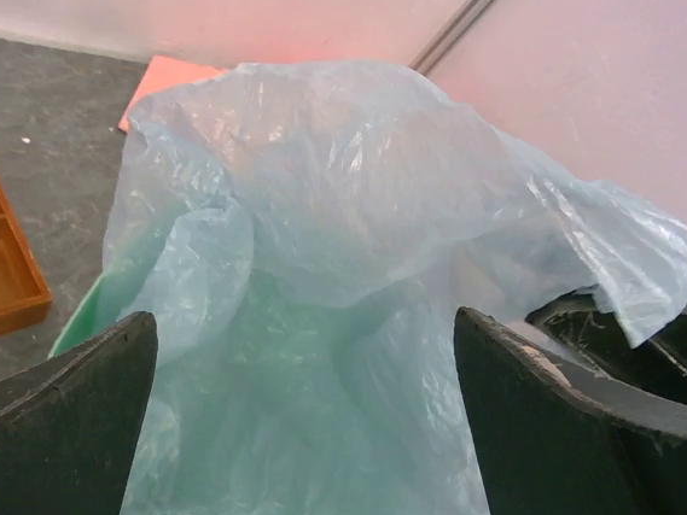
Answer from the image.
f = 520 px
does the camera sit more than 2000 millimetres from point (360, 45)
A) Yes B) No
B)

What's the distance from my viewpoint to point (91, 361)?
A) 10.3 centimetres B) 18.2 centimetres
A)

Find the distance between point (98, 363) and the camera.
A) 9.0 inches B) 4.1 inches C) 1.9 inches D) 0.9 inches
B)

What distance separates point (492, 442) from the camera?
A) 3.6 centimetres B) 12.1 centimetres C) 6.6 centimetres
B)

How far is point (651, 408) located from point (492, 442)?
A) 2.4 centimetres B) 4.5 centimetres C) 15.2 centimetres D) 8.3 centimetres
B)

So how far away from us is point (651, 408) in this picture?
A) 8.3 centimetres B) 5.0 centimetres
A)

